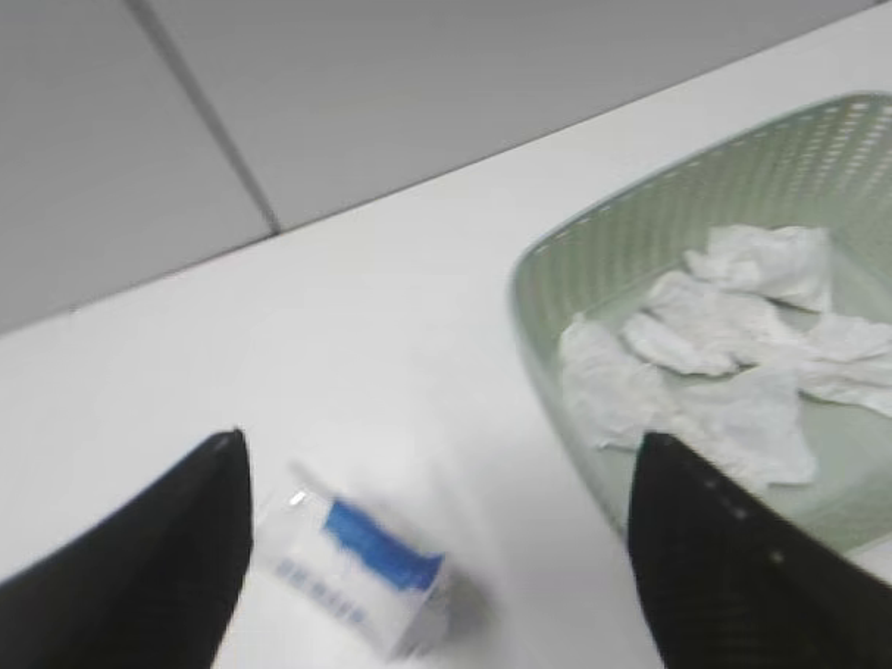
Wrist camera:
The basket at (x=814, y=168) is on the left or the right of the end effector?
Hmm, right.

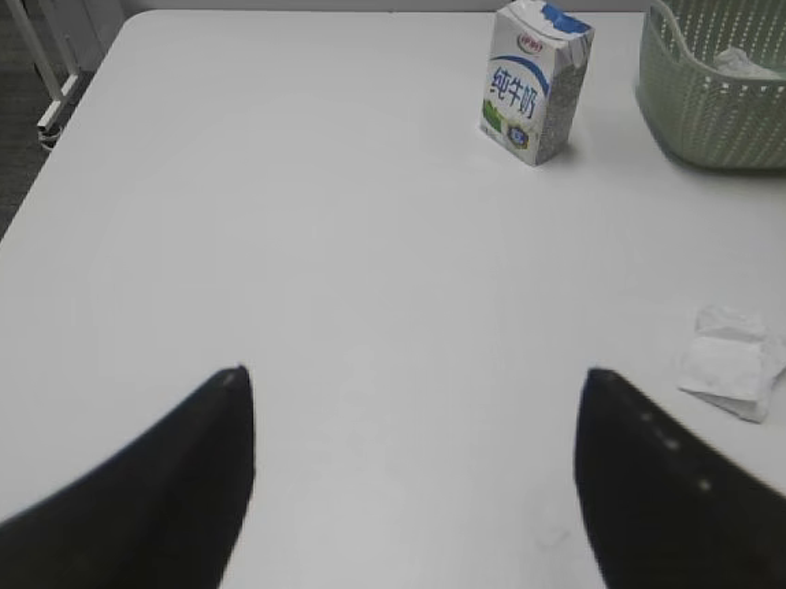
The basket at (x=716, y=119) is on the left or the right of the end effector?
Hmm, right.

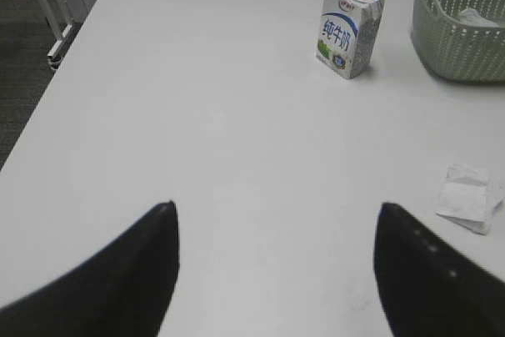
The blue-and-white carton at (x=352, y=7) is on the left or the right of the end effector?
Hmm, right.

